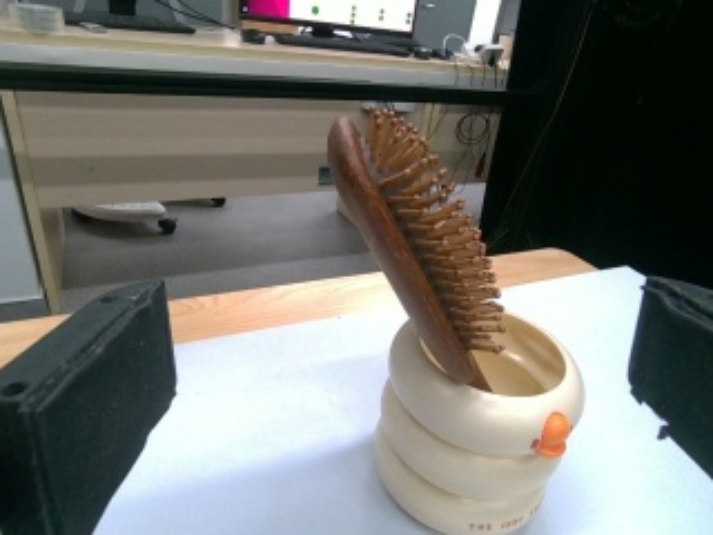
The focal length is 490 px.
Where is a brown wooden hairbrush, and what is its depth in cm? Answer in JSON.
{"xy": [420, 232], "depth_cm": 18.5}
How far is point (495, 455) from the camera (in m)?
0.230
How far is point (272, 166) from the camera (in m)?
1.456
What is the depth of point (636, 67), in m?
1.314
